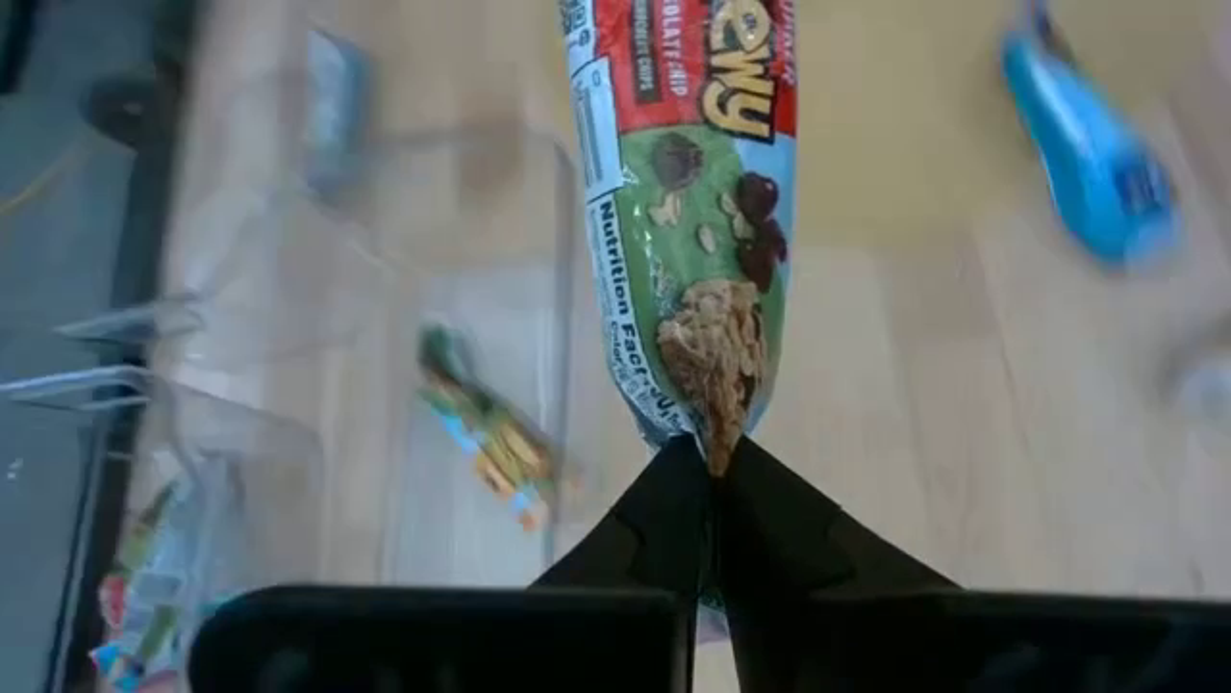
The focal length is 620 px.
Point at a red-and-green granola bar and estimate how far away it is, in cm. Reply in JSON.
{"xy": [685, 193], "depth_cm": 9.6}
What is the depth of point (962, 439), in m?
0.27
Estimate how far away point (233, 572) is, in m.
0.34
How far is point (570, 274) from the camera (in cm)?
34.4
